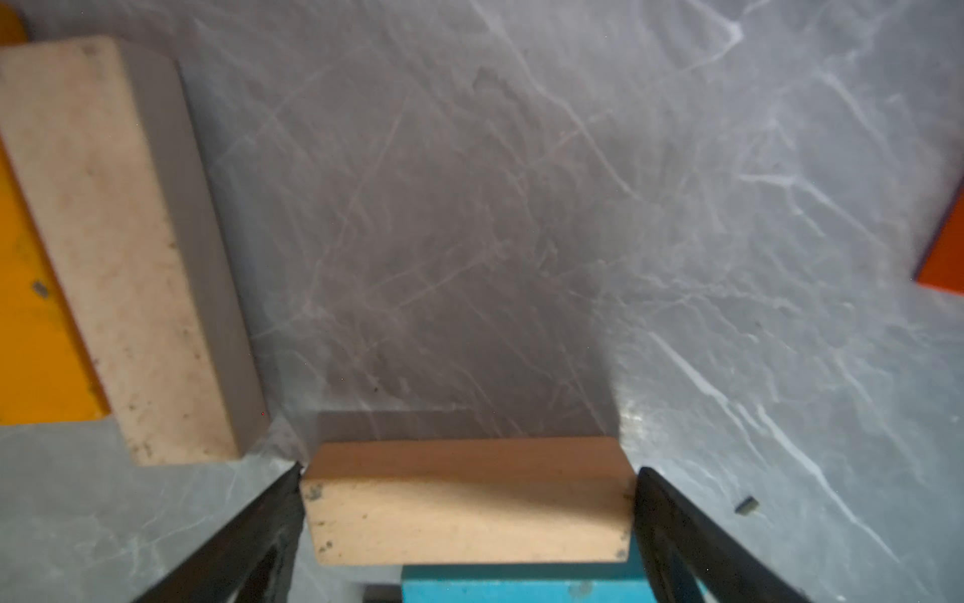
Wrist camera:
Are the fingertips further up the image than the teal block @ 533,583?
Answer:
Yes.
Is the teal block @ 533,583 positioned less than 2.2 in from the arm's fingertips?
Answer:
yes
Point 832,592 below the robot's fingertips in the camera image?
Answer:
Yes.
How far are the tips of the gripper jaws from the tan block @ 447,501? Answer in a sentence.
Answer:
The separation between the fingertips and the tan block @ 447,501 measures 0.9 cm.
